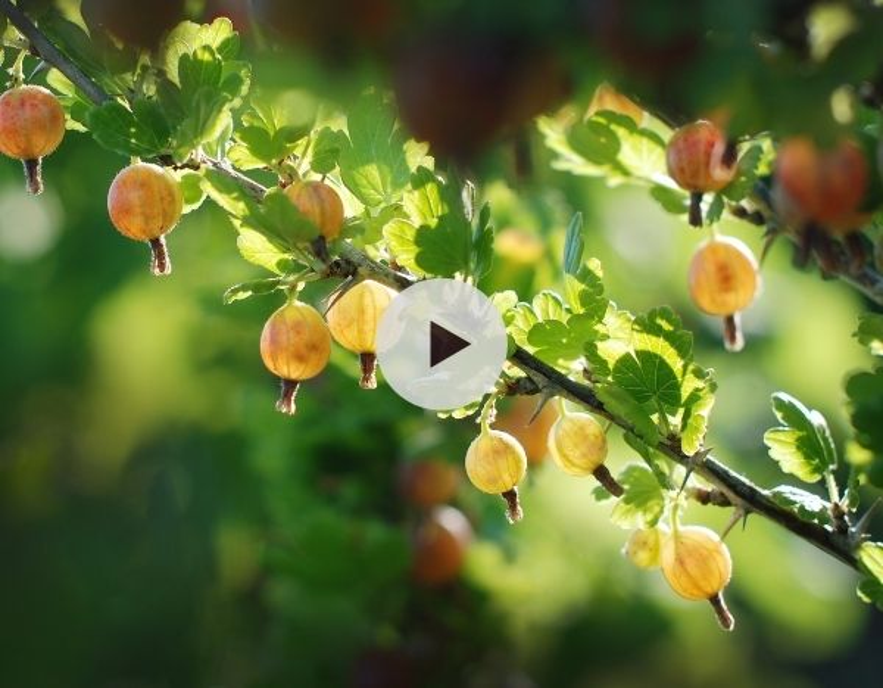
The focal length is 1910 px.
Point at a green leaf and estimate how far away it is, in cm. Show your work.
Position in the image: (607, 148)
Edges: (540, 131), (664, 159)
Span in the image = √((664 − 540)² + (159 − 131)²) = 127 px
True span ≈ 2.7 cm
Distance = focal length × true span ÷ span in the image = 1910 × 2.7 ÷ 127 = 40.6 cm
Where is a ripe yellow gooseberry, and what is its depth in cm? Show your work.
Position in the image: (724, 283)
Edges: (718, 237), (733, 349)
Span in the image = √((733 − 718)² + (349 − 237)²) = 113 px
True span ≈ 2.4 cm
Distance = focal length × true span ÷ span in the image = 1910 × 2.4 ÷ 113 = 40.6 cm
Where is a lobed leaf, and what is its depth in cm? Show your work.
Position in the image: (801, 439)
Edges: (776, 394), (818, 478)
Span in the image = √((818 − 776)² + (478 − 394)²) = 94 px
True span ≈ 2.0 cm
Distance = focal length × true span ÷ span in the image = 1910 × 2.0 ÷ 94 = 40.6 cm
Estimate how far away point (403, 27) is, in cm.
28.1
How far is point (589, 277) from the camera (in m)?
0.390
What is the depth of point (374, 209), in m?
0.390
